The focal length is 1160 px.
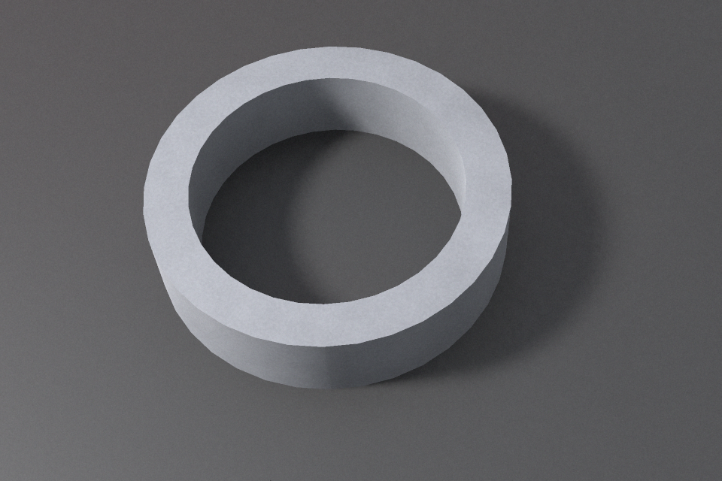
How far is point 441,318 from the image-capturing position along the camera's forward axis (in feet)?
0.97

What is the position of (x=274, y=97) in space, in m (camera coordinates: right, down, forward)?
(-0.025, -0.042, 0.338)

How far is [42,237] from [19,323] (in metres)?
0.03

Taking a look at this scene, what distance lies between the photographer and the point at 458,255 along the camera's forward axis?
301 millimetres

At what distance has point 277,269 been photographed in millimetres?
330

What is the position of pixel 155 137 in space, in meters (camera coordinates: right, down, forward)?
(-0.064, -0.032, 0.358)

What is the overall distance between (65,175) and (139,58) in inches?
1.97

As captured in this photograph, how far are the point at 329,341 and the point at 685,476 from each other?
96 mm

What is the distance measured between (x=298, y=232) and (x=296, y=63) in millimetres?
50

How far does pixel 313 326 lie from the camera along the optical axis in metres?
0.29

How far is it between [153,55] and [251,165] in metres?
0.06

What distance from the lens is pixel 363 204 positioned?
34.1 cm

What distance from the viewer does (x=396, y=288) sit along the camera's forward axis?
29.7 centimetres

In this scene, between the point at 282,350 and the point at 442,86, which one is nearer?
the point at 282,350

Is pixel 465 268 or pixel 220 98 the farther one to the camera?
pixel 220 98

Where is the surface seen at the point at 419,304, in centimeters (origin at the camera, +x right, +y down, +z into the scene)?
(1.5, 1.6, 29.4)

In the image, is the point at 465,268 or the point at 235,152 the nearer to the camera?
the point at 465,268

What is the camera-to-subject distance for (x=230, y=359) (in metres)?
0.31

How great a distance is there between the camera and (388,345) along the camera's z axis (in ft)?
0.96

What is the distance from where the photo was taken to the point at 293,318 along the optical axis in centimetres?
29.3

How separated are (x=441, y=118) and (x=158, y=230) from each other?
0.278 feet
